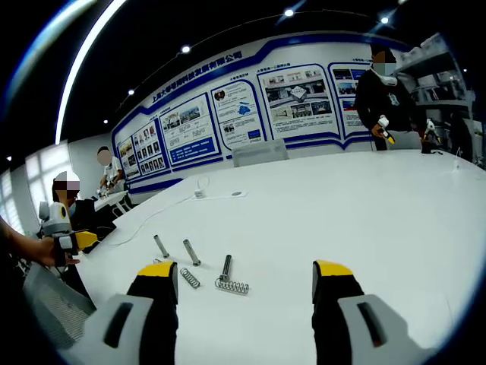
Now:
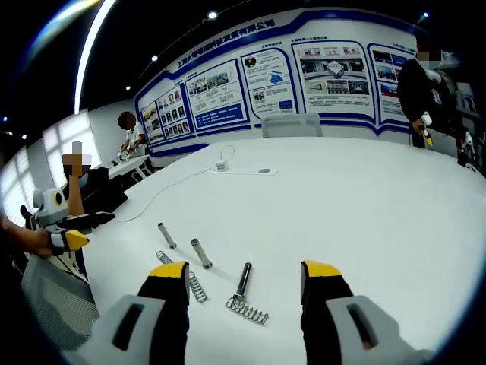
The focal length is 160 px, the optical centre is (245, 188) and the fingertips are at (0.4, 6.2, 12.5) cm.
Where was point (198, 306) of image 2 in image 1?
[193, 291]
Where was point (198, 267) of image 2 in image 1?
[189, 265]
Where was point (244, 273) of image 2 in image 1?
[227, 262]
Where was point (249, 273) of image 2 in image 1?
[230, 262]
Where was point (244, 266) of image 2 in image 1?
[226, 258]
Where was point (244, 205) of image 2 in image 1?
[222, 220]
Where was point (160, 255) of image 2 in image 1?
[156, 261]
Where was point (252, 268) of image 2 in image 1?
[232, 259]
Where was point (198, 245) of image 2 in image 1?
[189, 245]
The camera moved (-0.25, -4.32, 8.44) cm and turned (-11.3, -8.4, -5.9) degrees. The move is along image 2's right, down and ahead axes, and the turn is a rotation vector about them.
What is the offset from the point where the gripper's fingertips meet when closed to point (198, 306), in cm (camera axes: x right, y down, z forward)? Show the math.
Same point in image 1: (193, 291)
Lens distortion: too large to triangulate
Depth by eye ≈ 16.3 cm
Right of the camera ≈ -6.3 cm
Down from the camera ≈ 15.8 cm
From the fingertips = (right, down, depth) - fingertips = (-6.3, 15.8, 16.3) - (0.4, 6.2, 12.5) = (-6.7, 9.6, 3.8) cm
If I closed now, would that point be between the fingertips? no
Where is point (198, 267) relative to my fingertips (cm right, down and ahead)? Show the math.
Same point in image 1: (189, 265)
Lens distortion: noticeable, but triangulation still works here
Corrected for the turn = (189, 265) rotated by (11.3, 8.4, 5.9) degrees = (212, 223)
Disparity in y = 223 - 267 = -44 px
Pixels from centre = 223 - 188 = 35 px
Depth = (focal length · move down - pixels from centre · move ahead) / disparity = (160 · (-4.32) - 35 · 8.44) / (-44) = (-691.2 - 295.4) / (-44) = -986.6 / (-44) = 22.4 cm
Right of the camera ≈ -7.5 cm
Down from the camera ≈ 12.5 cm
From the fingertips = (right, down, depth) - fingertips = (-7.5, 12.5, 22.4) - (0.4, 6.2, 12.5) = (-7.9, 6.3, 9.9) cm
If I closed now, would that point be between the fingertips? no
